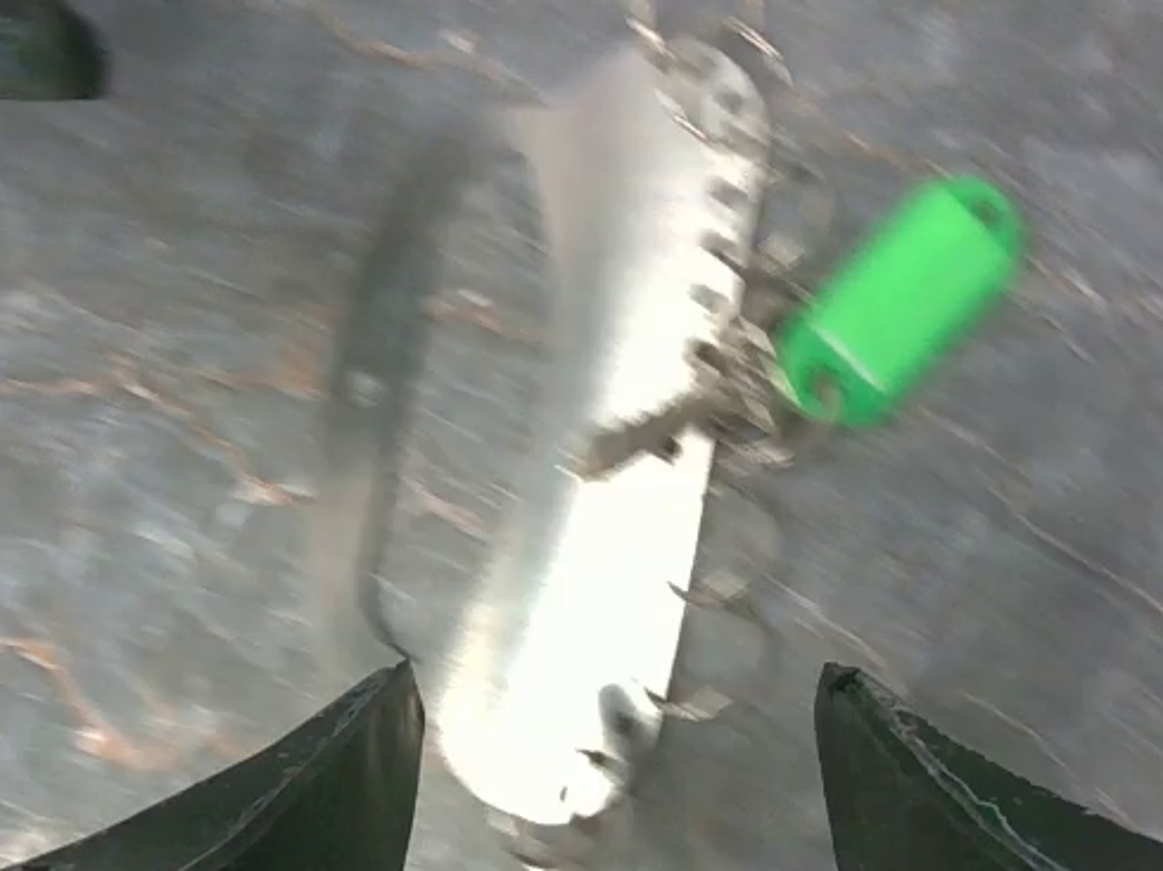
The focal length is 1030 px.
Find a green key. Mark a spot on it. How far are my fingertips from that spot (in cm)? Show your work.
Where the fingertips would meet: pixel (617, 688), depth ≈ 15.0 cm
Green key: pixel (910, 295), depth ≈ 17.5 cm
Ahead = object depth - fingertip depth = 17.5 - 15.0 = 2.5 cm
Right of the fingertips ≈ 5.0 cm
Down from the fingertips ≈ -6.4 cm
Distance = √(ahead² + right² + down²) = √(2.5² + 5.0² + (-6.4)²) = 8.5 cm
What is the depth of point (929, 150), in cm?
18.5
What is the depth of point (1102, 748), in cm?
16.9
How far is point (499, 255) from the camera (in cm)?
20.7
